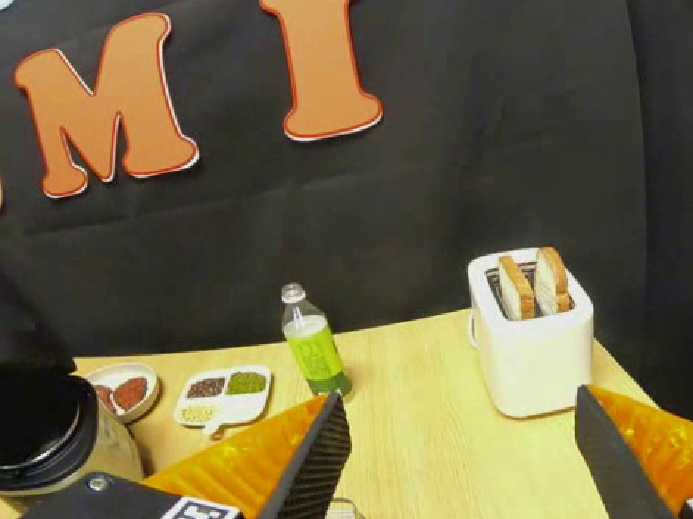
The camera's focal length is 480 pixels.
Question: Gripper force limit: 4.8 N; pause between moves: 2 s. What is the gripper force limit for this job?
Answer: 4.8 N

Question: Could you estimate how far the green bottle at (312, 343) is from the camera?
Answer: Roughly 63.2 centimetres

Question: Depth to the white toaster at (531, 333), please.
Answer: Roughly 45.9 centimetres

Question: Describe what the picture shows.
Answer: A gripper with orange fingers reaches over a light table holding a bottle, small dishes of food and a toaster with bread, in front of a black backdrop with large orange letters.

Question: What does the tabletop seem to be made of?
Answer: It seems to be made of light wood or a wood-look material.

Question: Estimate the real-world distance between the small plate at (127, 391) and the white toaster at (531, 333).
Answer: Roughly 72.6 centimetres

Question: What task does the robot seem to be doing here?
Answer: It seems to be working at a table set with kitchen items, though the exact task isn't clear.

